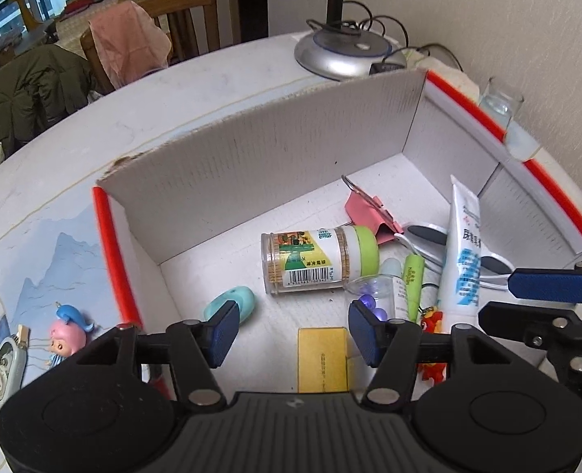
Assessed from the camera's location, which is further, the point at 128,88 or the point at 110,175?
the point at 128,88

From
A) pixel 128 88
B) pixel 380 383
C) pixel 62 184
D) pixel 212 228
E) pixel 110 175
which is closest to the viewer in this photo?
pixel 380 383

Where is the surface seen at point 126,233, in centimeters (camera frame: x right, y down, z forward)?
(-9.5, -0.2, 15.9)

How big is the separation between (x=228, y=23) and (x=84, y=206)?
1.990 metres

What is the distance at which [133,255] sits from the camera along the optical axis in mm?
153

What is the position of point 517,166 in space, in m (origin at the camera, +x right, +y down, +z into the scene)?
(0.174, -0.054, 0.183)

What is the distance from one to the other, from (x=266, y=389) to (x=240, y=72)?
1.340 feet

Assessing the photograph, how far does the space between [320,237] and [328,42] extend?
1.161 ft

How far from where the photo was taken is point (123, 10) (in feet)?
2.041

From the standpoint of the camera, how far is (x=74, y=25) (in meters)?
1.352

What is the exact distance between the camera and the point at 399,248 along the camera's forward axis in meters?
0.251

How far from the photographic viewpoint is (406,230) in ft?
0.780

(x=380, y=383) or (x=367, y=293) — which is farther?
(x=367, y=293)

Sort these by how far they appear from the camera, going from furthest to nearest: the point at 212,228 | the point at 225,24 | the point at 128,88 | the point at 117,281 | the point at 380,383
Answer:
the point at 225,24 → the point at 128,88 → the point at 212,228 → the point at 117,281 → the point at 380,383

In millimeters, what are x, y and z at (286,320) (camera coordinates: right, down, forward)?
(-4, 62, 222)

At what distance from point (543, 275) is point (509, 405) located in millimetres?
125

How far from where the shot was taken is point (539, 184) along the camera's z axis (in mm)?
169

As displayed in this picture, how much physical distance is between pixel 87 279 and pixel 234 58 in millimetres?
392

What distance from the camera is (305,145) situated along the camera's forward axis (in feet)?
0.755

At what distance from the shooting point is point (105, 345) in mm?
77

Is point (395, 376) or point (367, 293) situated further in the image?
point (367, 293)

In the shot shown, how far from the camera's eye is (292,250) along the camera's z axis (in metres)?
0.201

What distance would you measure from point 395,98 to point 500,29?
36.8cm
